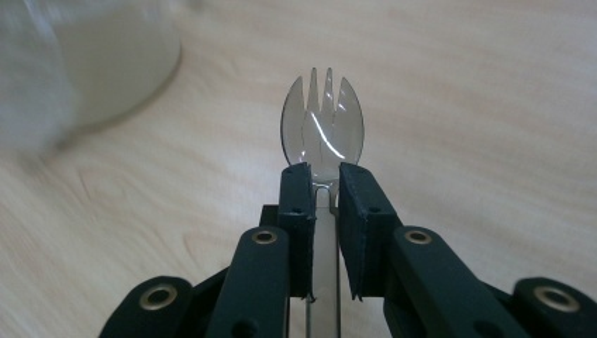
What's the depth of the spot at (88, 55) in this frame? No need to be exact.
17cm

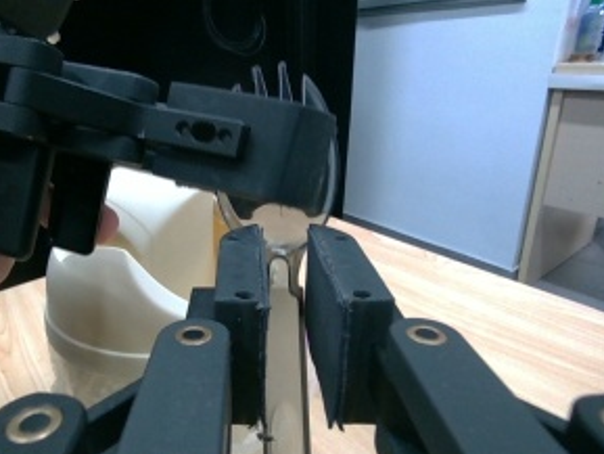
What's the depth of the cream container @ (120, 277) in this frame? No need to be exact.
20cm

